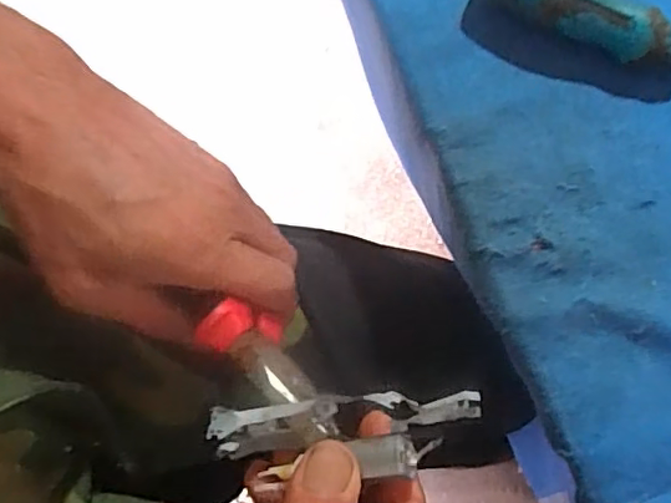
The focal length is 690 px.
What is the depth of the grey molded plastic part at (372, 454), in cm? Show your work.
Opposite edges: (209, 420), (478, 420)
Actual size ~ 10.5 cm
Size in the image = 478 - 209 = 269 px
Distance from the camera = focal length * actual size / size in the image = 690 * 10.5 / 269 = 26.9 cm
